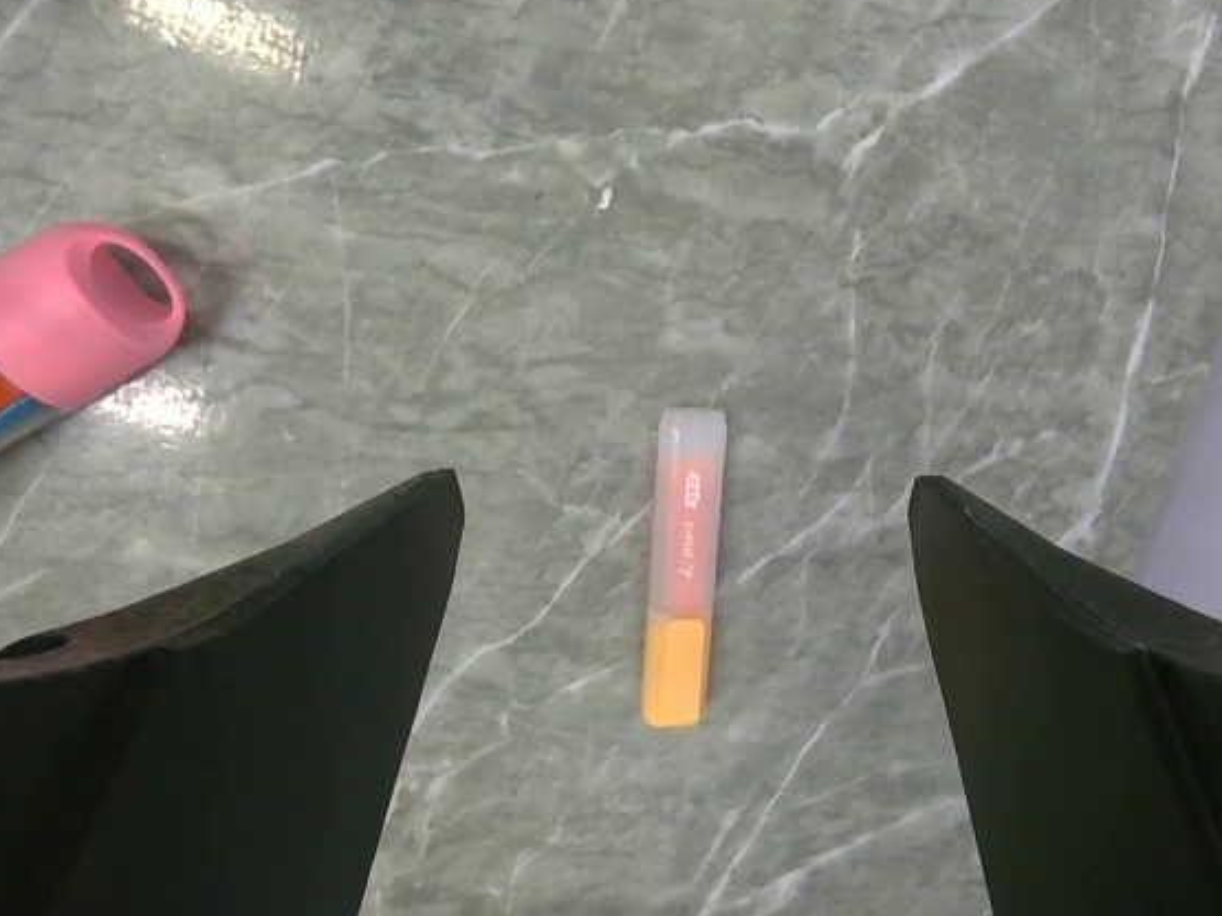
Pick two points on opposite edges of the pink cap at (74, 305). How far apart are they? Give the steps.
True span: about 4.3 cm
Edge pixels: (37, 235), (117, 385)
Apparent span = sqrt((117 - 37)^2 + (385 - 235)^2) = 170 px
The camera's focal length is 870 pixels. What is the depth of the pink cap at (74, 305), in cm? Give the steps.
Distance from the camera = focal length * true span / apparent span = 870 * 4.3 / 170 = 22.0 cm
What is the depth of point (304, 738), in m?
0.09
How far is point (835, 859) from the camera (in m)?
0.36
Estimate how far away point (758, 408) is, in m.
0.31
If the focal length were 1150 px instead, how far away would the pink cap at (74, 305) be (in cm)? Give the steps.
Distance from the camera = focal length * true span / apparent span = 1150 * 4.3 / 170 = 29.1 cm
